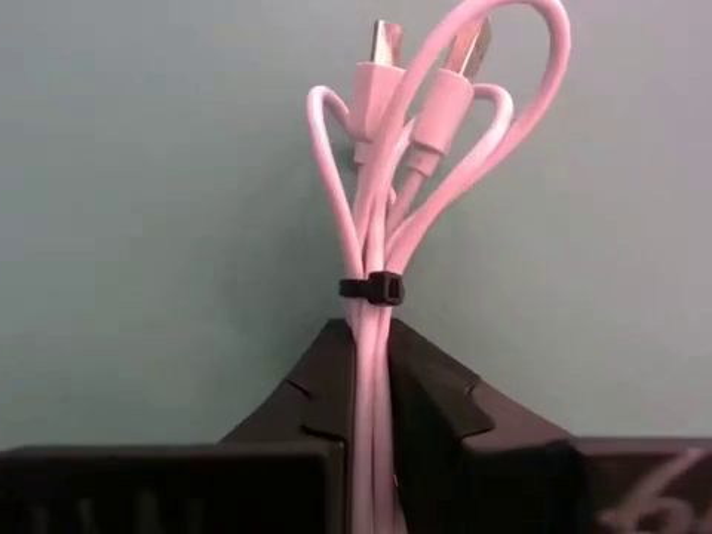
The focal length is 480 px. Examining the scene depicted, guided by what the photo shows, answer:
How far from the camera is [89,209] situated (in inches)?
4.07

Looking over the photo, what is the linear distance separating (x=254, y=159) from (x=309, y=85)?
2.4 centimetres

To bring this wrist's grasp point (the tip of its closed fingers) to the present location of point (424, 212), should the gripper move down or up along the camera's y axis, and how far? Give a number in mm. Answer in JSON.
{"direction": "up", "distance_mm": 28}

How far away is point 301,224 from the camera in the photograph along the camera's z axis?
11.2 centimetres

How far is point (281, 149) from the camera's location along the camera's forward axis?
0.11 metres

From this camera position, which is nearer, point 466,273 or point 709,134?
point 466,273

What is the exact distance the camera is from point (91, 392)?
0.317ft

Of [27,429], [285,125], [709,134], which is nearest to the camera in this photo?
[27,429]

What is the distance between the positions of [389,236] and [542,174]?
54 mm

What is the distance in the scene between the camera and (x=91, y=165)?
105mm

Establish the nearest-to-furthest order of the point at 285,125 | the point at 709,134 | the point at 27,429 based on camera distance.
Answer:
the point at 27,429 → the point at 285,125 → the point at 709,134

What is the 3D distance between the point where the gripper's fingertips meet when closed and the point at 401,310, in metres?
0.01

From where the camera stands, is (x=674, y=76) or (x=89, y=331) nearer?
(x=89, y=331)

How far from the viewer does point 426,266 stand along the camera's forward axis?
0.377ft

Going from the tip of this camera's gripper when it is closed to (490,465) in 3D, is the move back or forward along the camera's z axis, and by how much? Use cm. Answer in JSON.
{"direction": "back", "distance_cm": 5.6}

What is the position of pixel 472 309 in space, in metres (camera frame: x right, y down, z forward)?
(0.027, 0.010, 0.115)

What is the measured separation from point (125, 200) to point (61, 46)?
0.04 meters

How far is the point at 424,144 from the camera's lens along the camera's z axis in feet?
0.30

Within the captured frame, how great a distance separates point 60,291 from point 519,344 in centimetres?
10.4

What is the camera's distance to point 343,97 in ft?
0.39

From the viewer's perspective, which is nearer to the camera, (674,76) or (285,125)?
(285,125)

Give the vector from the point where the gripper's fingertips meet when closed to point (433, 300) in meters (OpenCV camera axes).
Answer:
(0.013, -0.010, 0.004)

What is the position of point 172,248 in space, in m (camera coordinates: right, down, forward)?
(-0.041, -0.004, 0.105)

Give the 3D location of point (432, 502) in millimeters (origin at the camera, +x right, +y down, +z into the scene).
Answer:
(11, 34, 71)

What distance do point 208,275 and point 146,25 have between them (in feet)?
0.21

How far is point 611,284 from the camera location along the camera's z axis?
0.12 metres

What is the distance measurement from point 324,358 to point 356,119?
0.05 m
